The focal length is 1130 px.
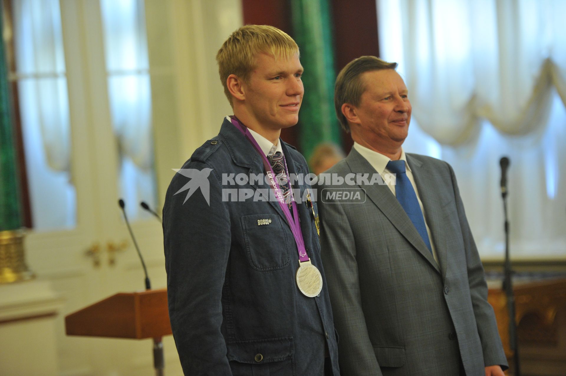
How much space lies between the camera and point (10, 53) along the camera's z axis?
8.74m

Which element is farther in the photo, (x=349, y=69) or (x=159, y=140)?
(x=159, y=140)

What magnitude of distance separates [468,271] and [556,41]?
367cm

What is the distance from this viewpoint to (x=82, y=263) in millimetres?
8859

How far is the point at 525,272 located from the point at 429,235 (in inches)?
154

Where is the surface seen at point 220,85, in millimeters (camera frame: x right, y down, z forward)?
(-519, -854, 9422)

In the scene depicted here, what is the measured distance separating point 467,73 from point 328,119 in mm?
1659

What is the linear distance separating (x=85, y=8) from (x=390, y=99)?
574 cm

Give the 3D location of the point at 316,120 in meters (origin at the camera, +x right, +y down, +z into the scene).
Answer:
(0.27, -0.56, 9.38)

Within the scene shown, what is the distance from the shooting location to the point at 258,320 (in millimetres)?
2787

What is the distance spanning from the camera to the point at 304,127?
31.0ft

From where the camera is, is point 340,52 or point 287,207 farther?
point 340,52

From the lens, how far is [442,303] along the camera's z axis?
11.5ft

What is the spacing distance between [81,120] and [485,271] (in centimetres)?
342

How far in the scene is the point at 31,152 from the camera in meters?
8.87

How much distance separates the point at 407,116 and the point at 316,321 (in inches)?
41.0

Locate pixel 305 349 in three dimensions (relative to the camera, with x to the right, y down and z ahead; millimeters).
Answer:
(58, 411, 2883)

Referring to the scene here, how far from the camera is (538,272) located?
23.9 feet

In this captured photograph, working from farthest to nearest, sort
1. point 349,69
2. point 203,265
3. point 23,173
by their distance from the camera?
point 23,173 → point 349,69 → point 203,265

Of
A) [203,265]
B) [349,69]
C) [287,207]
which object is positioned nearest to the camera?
[203,265]

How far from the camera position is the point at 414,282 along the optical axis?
3477 mm

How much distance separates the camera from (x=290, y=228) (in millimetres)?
3033

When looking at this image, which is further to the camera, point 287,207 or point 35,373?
point 35,373
